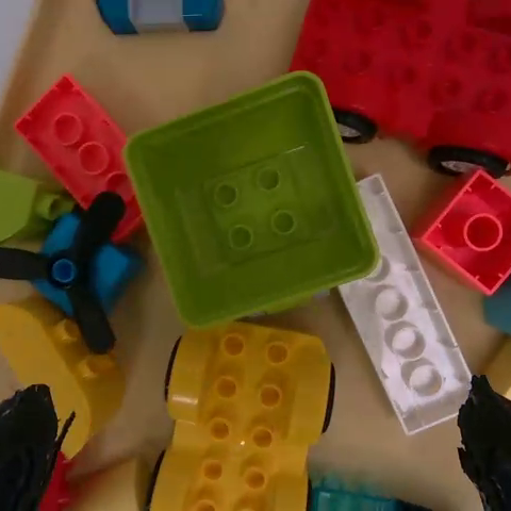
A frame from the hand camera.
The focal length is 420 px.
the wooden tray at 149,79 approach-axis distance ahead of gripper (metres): 0.123
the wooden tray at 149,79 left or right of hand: left
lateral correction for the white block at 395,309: right
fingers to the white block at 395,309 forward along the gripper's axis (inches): 2.5
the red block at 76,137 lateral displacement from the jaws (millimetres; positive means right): -73
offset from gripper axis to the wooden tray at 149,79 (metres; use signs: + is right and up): (-0.045, 0.064)
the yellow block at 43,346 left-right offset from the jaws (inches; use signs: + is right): -3.1
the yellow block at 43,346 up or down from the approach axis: down
